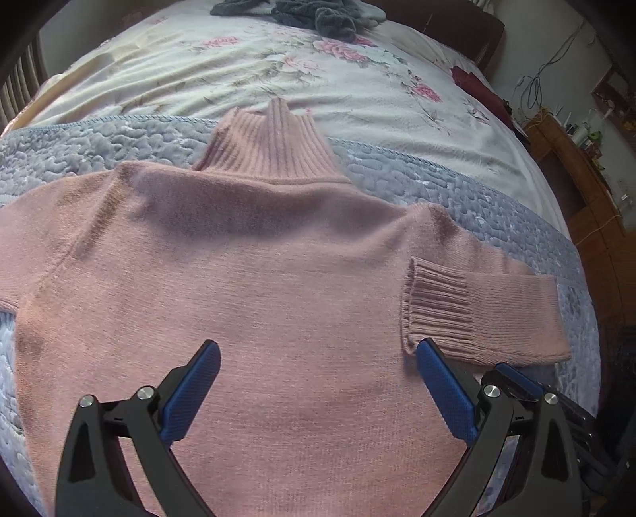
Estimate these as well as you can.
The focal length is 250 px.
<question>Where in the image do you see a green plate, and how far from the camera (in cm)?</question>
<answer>I don't see any green plate in this image.</answer>
<question>Camera distance of pixel x=244, y=91? Use cm.</question>
<answer>27.8cm</answer>
<question>Give me the depth of the floral cream blanket at x=247, y=80. Use cm.</question>
<answer>29.8cm</answer>
